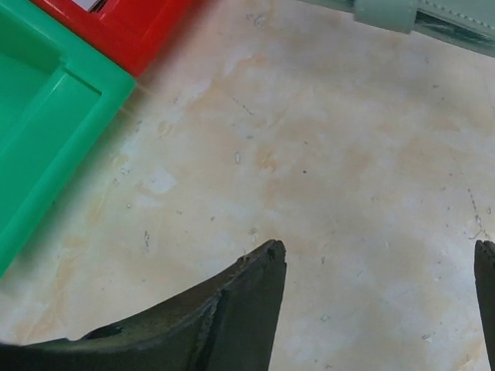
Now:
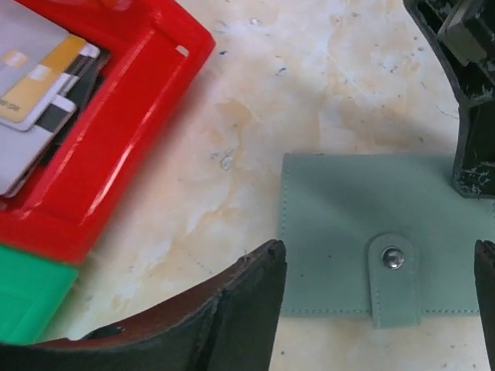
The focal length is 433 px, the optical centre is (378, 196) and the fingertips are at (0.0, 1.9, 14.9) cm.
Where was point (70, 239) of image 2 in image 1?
[134, 48]
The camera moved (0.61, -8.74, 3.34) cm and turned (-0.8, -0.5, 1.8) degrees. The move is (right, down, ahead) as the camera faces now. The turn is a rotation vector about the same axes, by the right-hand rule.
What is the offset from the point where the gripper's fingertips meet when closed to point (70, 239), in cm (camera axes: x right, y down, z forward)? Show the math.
Same point in image 1: (134, 48)
Lens distortion: small
Without the rotation = (134, 48) rotated by (0.8, 0.5, -1.8) degrees = (133, 50)
Disparity in y = 50 - 239 = -189 px
Pixels from centre = 50 - 196 = -146 px
Depth = (focal length * move down - pixels from centre * move ahead) / disparity = (433 * (-8.74) - (-146) * 3.34) / (-189) = (-3784.42 - (-487.64)) / (-189) = -3296.78 / (-189) = 17.4 cm
Right of the camera: about -12.6 cm
Down from the camera: about 1.8 cm
Offset = (right, down, depth) - fingertips = (-12.6, 1.8, 17.4) - (0.0, 1.9, 14.9) = (-12.6, -0.1, 2.5) cm
If I closed now, would that point be between the fingertips? no
